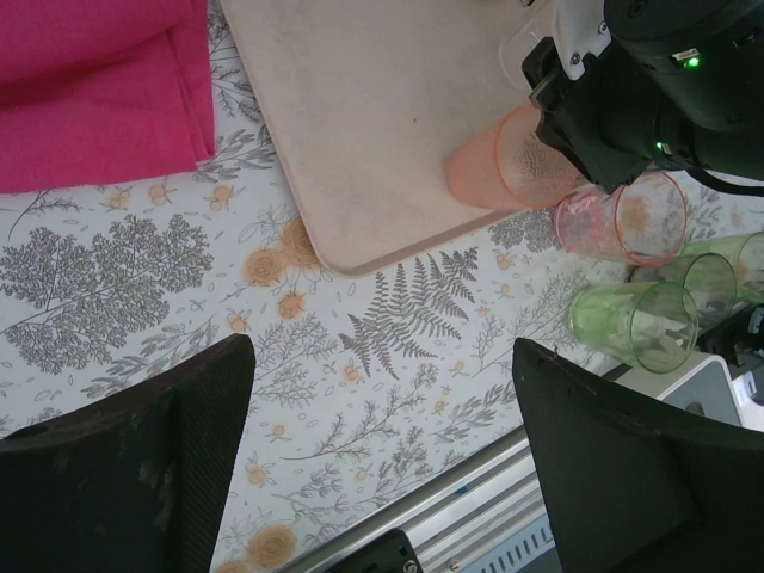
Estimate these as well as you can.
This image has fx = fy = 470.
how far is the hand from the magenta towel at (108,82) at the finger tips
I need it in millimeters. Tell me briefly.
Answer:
It measures 301 mm.
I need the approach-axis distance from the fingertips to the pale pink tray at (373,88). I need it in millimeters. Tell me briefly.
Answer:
Something like 311 mm.
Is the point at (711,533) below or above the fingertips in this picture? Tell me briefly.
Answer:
In the picture, the point at (711,533) is below the fingertips.
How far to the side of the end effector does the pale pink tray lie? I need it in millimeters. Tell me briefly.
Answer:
9 mm left, approximately.
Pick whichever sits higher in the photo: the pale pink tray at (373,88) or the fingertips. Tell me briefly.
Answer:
In the photo, the pale pink tray at (373,88) appears higher than the fingertips.
